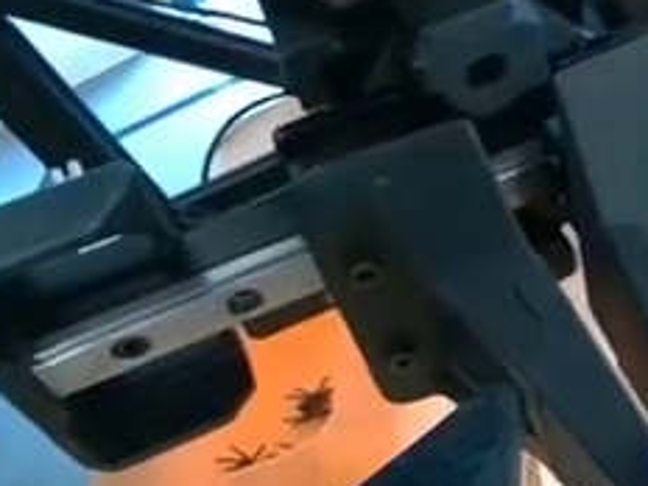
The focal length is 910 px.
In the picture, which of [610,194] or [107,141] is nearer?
[610,194]

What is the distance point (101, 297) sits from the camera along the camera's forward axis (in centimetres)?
16.4

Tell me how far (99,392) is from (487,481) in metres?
0.116

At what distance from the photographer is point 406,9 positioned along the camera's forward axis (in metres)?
0.158

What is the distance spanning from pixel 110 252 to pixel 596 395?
0.080 meters

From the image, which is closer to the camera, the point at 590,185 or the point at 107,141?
the point at 590,185

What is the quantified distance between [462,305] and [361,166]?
0.085 ft

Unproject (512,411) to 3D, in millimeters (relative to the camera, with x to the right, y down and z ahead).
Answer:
(20, 18, 95)

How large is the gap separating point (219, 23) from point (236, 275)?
0.496 metres

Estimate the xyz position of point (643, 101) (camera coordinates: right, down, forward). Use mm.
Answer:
(50, -22, 136)

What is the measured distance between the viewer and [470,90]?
15.5 centimetres

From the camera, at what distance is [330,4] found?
159 mm

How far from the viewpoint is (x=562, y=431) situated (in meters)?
0.120

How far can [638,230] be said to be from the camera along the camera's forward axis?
13.1cm

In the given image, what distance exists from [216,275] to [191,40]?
1.408ft

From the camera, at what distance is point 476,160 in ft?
0.452

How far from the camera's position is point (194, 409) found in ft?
0.601

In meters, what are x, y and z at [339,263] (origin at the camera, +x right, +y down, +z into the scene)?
(0.003, 0.003, 0.145)

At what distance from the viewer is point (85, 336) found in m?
0.164

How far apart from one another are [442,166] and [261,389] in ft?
1.354
